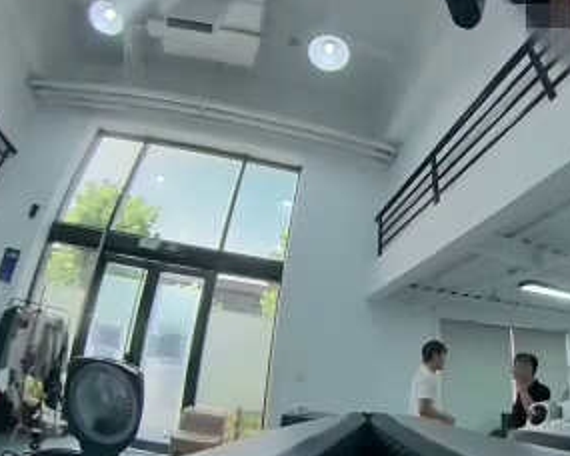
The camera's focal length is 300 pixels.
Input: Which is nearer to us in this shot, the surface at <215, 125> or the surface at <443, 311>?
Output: surface at <443, 311>
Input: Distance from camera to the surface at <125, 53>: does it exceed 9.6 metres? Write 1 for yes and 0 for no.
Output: 0
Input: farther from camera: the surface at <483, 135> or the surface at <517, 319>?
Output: surface at <517, 319>
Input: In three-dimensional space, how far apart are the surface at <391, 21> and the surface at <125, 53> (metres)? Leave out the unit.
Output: 3.92
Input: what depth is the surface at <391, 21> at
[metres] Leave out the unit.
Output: 3.70
